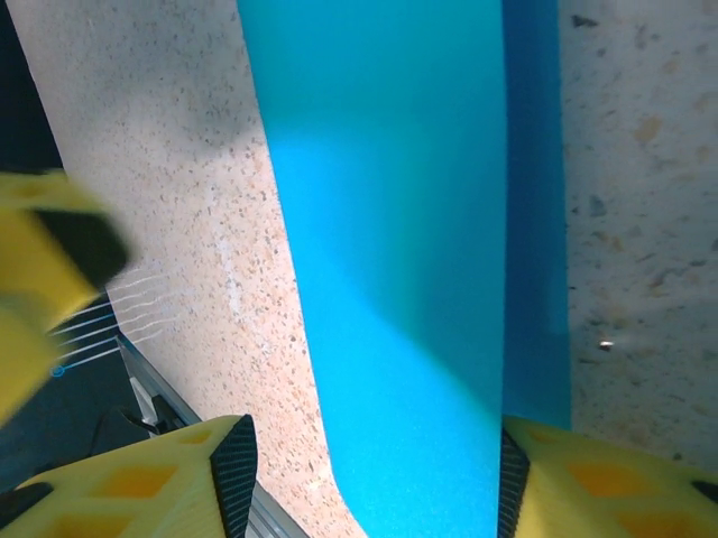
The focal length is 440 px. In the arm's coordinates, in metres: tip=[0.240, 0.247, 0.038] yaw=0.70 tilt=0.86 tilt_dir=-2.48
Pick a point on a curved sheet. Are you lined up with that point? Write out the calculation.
Curved sheet: pixel (383, 107)
Spot straight below the gripper: (459, 375)
Offset right in the image ≈ -0.028 m
Offset up in the image ≈ 0.063 m
Image right, in the arm's axes = (cos(yaw), sin(yaw)) = (cos(0.70), sin(0.70)) = (0.765, 0.644)
Image up, in the arm's axes = (-sin(yaw), cos(yaw)) = (-0.644, 0.765)
Move = offset right · image right + offset up · image up = -0.028 · (0.765, 0.644) + 0.063 · (-0.644, 0.765) = (-0.062, 0.030) m
Goal = tip + move = (0.240, 0.247) + (-0.062, 0.030) = (0.178, 0.277) m
Distance to move = √((-0.062)² + 0.030²) = 0.069 m
Lined up (within 0.02 m)? 0.069 ≥ 0.02, so no
